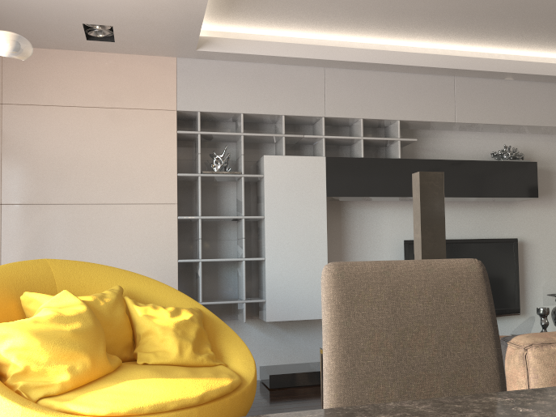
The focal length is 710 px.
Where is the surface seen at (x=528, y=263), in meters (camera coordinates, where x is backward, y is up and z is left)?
(-6.35, -0.51, -2.32)

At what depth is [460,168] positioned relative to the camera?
5.88 metres

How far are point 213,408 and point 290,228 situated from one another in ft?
7.78

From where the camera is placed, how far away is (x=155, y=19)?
4.68 metres

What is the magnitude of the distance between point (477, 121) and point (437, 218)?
3748 mm

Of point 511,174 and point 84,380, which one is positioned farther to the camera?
point 511,174

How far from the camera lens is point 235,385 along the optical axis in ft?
11.7

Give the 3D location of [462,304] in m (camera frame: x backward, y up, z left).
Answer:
(-1.46, -0.20, -0.38)

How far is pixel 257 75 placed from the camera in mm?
5639

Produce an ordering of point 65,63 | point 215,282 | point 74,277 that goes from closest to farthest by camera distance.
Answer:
point 74,277 → point 65,63 → point 215,282

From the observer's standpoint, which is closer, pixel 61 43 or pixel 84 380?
pixel 84 380

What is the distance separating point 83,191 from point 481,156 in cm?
338

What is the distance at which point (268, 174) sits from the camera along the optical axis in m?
5.60

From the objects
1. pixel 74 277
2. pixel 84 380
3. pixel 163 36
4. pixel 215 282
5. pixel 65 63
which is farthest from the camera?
pixel 215 282

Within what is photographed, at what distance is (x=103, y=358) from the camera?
3430 mm

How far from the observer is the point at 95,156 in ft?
17.7

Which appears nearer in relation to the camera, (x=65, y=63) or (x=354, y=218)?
(x=65, y=63)

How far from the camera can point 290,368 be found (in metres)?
5.68

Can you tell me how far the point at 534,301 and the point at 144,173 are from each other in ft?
11.9

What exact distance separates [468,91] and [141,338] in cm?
356

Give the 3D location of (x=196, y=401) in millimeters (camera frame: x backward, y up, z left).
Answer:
(-3289, -864, 360)

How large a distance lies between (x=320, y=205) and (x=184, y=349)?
2.17 m

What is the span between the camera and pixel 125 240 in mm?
5383
